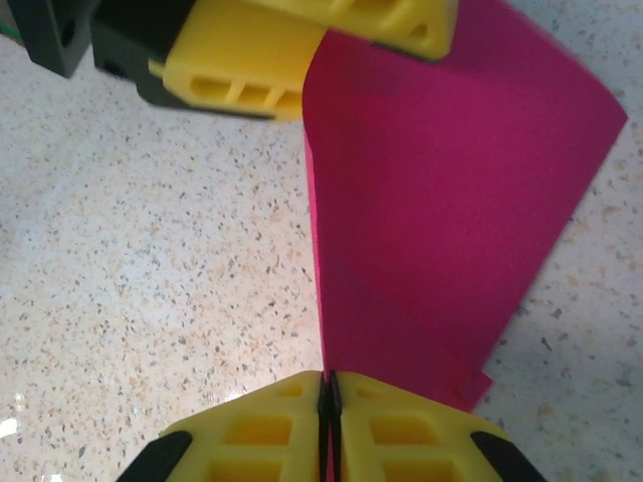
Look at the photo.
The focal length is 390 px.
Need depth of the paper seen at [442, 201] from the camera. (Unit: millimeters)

Approximately 136 millimeters

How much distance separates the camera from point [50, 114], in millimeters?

Approximately 300 millimeters

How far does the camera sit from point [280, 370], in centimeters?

Approximately 15.5 centimeters

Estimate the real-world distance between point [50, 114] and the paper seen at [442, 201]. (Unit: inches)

Approximately 12.3 inches

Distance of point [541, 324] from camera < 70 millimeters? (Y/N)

N

